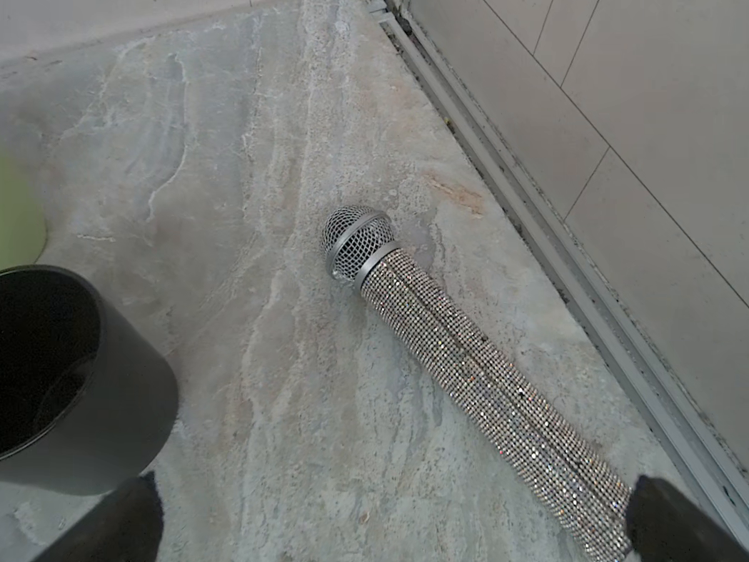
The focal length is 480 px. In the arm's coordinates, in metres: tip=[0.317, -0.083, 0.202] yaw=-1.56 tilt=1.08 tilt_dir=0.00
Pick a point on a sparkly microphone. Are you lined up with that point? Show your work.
Sparkly microphone: pixel (471, 363)
Spot straight below the gripper: (376, 559)
Offset right in the picture ≈ 0.050 m
Offset up in the picture ≈ 0.081 m
Picture right, in the arm's axes = (cos(yaw), sin(yaw)) = (cos(-1.56), sin(-1.56)) = (0.011, -1.000)
Picture up, in the arm's axes = (-sin(yaw), cos(yaw)) = (1.000, 0.011)
Move = offset right × picture right + offset up × picture up = 0.050 × (0.011, -1.000) + 0.081 × (1.000, 0.011) = (0.082, -0.049) m
Target = tip + move = (0.317, -0.083) + (0.082, -0.049) = (0.399, -0.132) m
Distance to move = √(0.082² + (-0.049)²) = 0.096 m
Lined up (within 0.02 m)? 0.096 ≥ 0.02, so no
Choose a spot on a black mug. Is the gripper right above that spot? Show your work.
Black mug: pixel (27, 386)
Spot straight below the gripper: (376, 559)
Offset right in the picture ≈ -0.192 m
Offset up in the picture ≈ 0.075 m
Picture right, in the arm's axes = (cos(yaw), sin(yaw)) = (cos(-1.56), sin(-1.56)) = (0.011, -1.000)
Picture up, in the arm's axes = (-sin(yaw), cos(yaw)) = (1.000, 0.011)
Move = offset right × picture right + offset up × picture up = -0.192 × (0.011, -1.000) + 0.075 × (1.000, 0.011) = (0.073, 0.193) m
Target = tip + move = (0.317, -0.083) + (0.073, 0.193) = (0.390, 0.110) m
Distance to move = √(0.073² + 0.193²) = 0.206 m
Lined up (within 0.02 m)? 0.206 ≥ 0.02, so no
